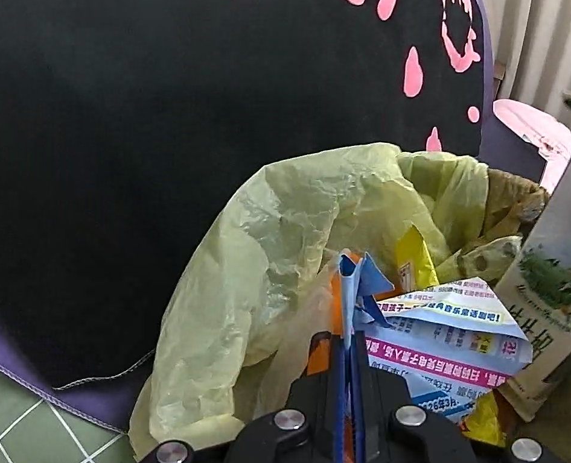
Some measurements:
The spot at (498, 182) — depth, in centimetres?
about 18.3 centimetres

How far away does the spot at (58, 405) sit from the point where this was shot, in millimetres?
about 173 millimetres

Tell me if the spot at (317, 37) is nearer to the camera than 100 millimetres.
no

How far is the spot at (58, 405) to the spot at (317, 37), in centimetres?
about 28.3 centimetres

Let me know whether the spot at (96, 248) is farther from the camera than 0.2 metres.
no

